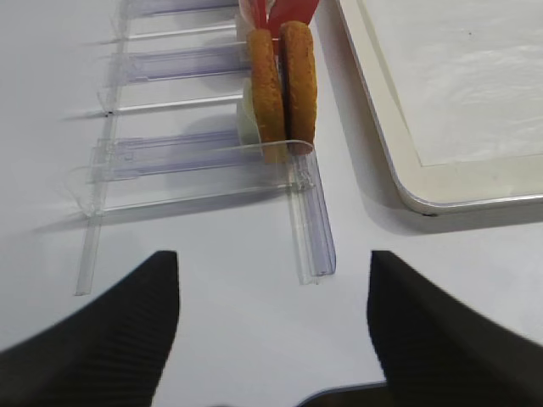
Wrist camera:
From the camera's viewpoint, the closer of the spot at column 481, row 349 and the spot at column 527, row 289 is the spot at column 481, row 349.
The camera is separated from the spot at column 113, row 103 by 15.6 in.
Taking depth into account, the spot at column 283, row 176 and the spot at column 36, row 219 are 7.8 in apart.
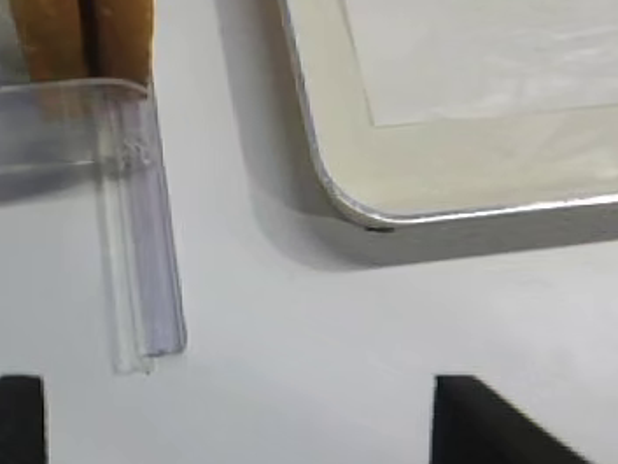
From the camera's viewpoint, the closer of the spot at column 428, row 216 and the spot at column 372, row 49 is the spot at column 428, row 216.
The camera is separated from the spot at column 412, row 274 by 12.7 in.
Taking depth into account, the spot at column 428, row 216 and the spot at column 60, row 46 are 5.5 in apart.
